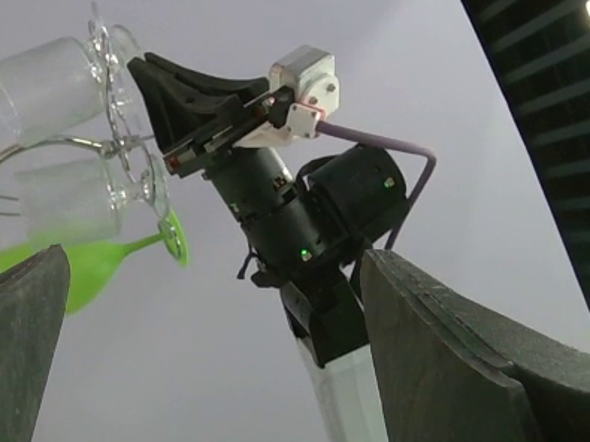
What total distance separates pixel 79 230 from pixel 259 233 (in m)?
0.151

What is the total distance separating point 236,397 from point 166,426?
10.8cm

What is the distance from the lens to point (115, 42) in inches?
19.16

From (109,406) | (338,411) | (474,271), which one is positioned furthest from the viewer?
(474,271)

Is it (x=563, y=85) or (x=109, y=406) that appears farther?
(x=563, y=85)

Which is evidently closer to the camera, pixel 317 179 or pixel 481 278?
pixel 317 179

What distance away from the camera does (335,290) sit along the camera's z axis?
1.494 ft

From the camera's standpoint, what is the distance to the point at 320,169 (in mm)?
452

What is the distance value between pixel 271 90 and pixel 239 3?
1.966 ft

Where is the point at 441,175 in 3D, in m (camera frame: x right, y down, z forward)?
(0.228, -0.073, 0.939)

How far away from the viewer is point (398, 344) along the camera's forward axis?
0.120 metres

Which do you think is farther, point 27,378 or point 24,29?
point 24,29

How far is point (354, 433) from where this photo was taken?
1.669ft

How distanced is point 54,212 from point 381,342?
0.384 m

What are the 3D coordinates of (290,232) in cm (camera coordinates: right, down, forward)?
(-0.4, 0.8, 43.4)

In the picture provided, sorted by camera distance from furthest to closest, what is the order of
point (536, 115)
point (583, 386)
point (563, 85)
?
point (536, 115) > point (563, 85) > point (583, 386)

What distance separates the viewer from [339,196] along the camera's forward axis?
1.447ft

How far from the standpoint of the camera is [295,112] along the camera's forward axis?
36.4cm

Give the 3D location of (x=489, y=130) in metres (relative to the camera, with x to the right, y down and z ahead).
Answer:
(0.309, -0.146, 0.960)

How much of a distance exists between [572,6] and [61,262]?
2.330 meters

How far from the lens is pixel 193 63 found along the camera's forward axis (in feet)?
2.900

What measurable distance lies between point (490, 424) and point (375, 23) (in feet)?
3.055

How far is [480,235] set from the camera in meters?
0.945
